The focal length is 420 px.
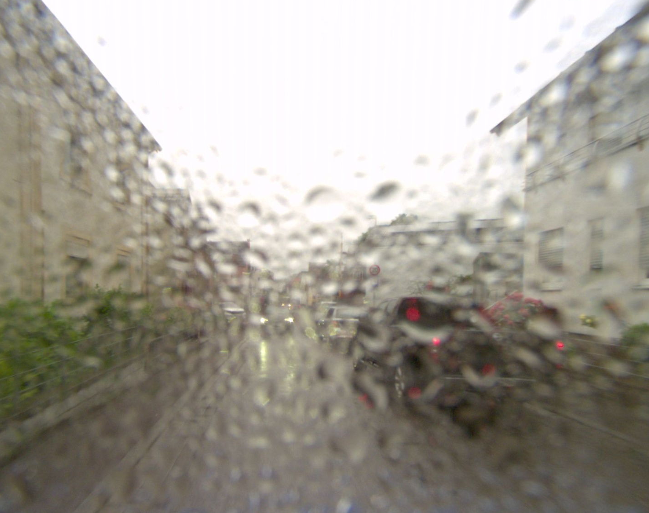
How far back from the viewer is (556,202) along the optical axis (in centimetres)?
1129

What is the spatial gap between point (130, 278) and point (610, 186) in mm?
11941

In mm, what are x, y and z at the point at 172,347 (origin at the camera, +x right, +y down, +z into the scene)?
(-3875, 2262, 9769)

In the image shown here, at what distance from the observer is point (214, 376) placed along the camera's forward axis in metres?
8.85

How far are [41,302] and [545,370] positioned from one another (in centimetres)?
845

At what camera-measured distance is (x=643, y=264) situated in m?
8.68

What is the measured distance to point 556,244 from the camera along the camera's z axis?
37.0 feet

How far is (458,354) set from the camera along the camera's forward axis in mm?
5430

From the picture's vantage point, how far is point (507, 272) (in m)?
14.6

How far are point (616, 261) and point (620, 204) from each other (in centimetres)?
112

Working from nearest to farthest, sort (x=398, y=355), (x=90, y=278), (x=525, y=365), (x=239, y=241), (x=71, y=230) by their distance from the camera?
(x=525, y=365)
(x=398, y=355)
(x=71, y=230)
(x=90, y=278)
(x=239, y=241)

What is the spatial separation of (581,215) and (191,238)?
14060 millimetres

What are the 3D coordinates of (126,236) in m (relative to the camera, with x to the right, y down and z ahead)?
(-5.92, -0.59, 11.68)

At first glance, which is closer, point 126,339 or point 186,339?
point 126,339

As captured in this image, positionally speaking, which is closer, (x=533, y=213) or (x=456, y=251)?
(x=533, y=213)

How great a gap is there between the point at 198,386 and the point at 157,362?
1.48m

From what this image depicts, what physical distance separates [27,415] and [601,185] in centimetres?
1099

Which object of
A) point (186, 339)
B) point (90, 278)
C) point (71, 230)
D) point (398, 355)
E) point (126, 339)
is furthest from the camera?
point (186, 339)

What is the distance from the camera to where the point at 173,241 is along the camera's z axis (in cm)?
1719

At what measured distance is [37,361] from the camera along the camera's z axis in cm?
452

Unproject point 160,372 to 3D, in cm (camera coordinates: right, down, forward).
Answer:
(-355, 248, 824)

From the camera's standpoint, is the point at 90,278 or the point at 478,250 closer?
the point at 90,278

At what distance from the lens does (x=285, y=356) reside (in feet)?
41.7
